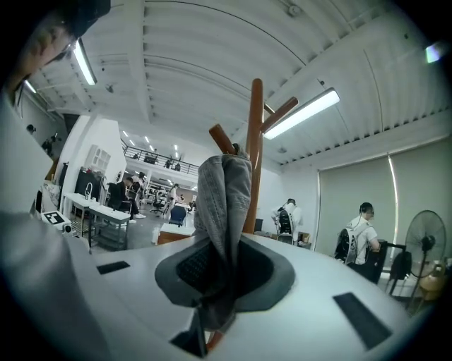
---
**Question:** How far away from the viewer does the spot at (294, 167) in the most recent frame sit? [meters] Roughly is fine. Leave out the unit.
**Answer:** 2.9

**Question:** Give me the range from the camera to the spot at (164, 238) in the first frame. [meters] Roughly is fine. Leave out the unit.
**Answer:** 1.5

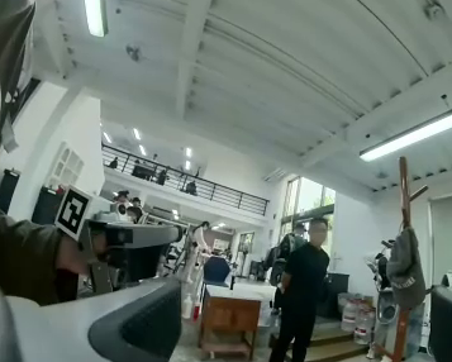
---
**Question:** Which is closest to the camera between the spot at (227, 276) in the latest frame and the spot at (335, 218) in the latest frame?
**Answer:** spot at (227, 276) in the latest frame

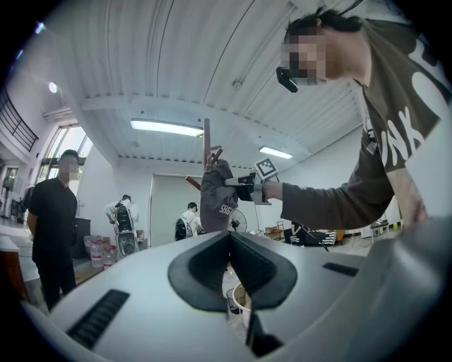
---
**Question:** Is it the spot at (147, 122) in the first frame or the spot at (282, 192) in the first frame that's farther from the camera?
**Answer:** spot at (282, 192) in the first frame

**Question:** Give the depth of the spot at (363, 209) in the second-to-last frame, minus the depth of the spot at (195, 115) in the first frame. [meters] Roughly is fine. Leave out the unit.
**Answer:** 1.5

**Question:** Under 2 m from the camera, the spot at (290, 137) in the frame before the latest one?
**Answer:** No

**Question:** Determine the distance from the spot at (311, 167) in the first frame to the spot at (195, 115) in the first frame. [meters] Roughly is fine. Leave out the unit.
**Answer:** 3.1

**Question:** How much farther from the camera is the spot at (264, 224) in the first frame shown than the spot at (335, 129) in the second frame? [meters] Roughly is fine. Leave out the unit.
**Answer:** 1.2

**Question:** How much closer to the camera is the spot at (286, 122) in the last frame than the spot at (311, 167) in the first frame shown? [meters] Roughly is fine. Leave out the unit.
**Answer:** 0.4

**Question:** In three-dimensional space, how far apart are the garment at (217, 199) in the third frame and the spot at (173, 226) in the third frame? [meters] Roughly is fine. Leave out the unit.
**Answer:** 3.1

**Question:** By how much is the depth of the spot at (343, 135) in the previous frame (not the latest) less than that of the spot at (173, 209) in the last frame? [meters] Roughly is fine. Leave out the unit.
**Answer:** 0.8

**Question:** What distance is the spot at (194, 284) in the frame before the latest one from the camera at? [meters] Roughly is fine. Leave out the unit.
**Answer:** 4.3

